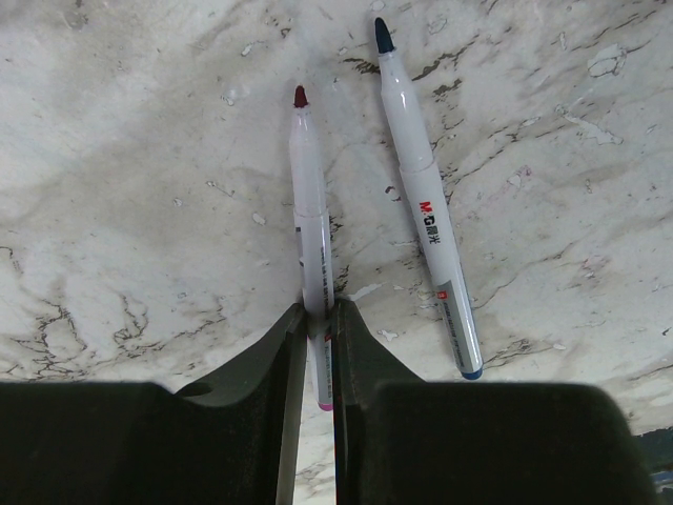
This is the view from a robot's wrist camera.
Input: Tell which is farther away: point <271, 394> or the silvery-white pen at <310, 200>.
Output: The silvery-white pen at <310, 200>
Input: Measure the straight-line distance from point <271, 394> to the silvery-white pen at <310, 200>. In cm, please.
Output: 6.0 centimeters
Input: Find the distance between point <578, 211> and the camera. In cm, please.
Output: 12.7 centimeters
